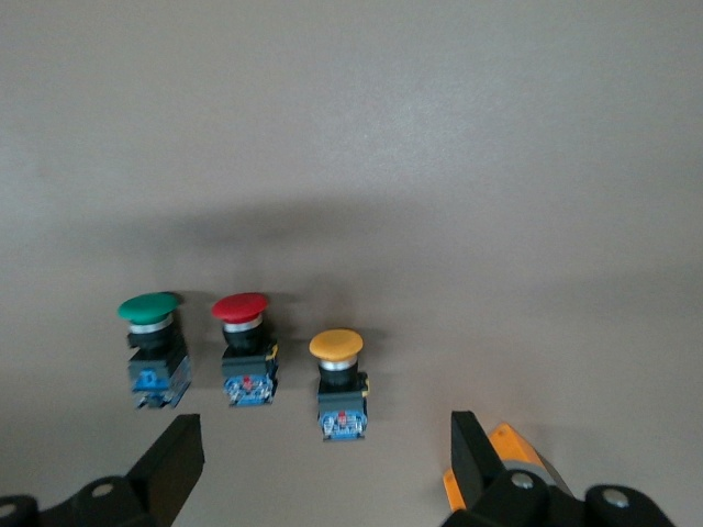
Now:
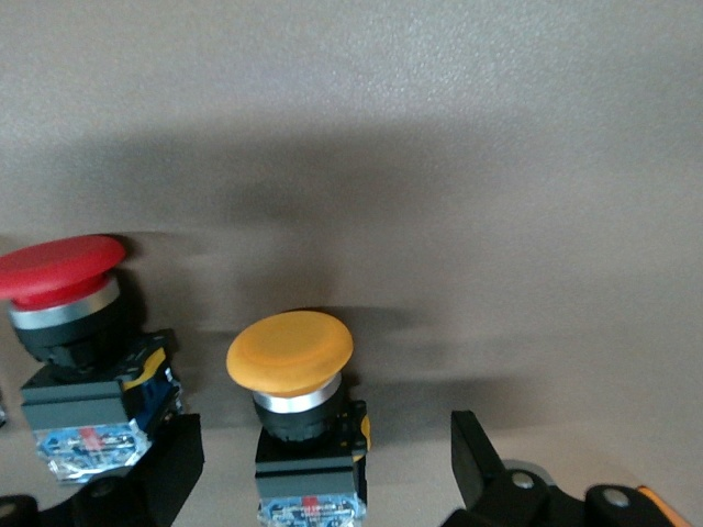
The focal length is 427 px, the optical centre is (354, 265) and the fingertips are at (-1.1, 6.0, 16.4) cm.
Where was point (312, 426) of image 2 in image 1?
[344, 378]
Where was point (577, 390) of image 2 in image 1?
[467, 370]
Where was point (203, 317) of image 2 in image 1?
[293, 332]
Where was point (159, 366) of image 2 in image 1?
[276, 352]
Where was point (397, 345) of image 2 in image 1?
[382, 346]
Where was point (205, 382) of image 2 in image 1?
[291, 363]
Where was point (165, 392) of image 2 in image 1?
[274, 366]
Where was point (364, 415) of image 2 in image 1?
[366, 378]
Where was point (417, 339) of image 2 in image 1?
[391, 344]
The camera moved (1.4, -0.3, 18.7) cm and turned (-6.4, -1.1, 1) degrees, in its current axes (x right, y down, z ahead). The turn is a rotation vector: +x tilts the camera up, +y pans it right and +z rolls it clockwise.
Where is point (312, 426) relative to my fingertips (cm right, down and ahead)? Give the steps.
Same point in image 1: (344, 378)
Lens distortion: small
With the camera's turn undone = (344, 378) rotated by (6.4, 1.1, -1) degrees = (354, 328)
Disparity in y = 328 - 426 = -98 px
Pixels from centre = 328 - 265 = 63 px
Depth = (focal length × move down - pixels from centre × move ahead) / disparity = (427 × (-0.3) - 63 × 18.7) / (-98) = (-128.1 - 1178.1) / (-98) = -1306.2 / (-98) = 13.3 cm
Right of the camera = (x - centre x) × depth / focal length = (312 - 354) × 13.3 / 427 = -1.3 cm
Down from the camera = (y - centre y) × depth / focal length = (426 - 265) × 13.3 / 427 = 5.0 cm
From the fingertips = (right, down, depth) - fingertips = (-1.3, 5.0, 13.3) - (-1.1, 6.0, 16.4) = (-0.2, -1.0, -3.1) cm
Between the fingers? maybe
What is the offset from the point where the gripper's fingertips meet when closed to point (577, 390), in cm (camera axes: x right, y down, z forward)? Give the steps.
Same point in image 1: (467, 370)
Lens distortion: small
With the camera's turn undone = (467, 370) rotated by (6.4, 1.1, -1) degrees = (475, 319)
Disparity in x = 475 - 577 = -102 px
Pixels from centre = 475 - 354 = 121 px
Depth = (focal length × move right - pixels from centre × move ahead) / disparity = (427 × 1.4 - 121 × 18.7) / (-102) = (597.8 - 2262.7) / (-102) = -1664.9 / (-102) = 16.3 cm
Right of the camera = (x - centre x) × depth / focal length = (577 - 354) × 16.3 / 427 = 8.5 cm
Down from the camera = (y - centre y) × depth / focal length = (390 - 265) × 16.3 / 427 = 4.8 cm
From the fingertips = (right, down, depth) - fingertips = (8.5, 4.8, 16.3) - (-1.1, 6.0, 16.4) = (9.6, -1.2, -0.1) cm
Between the fingers? no
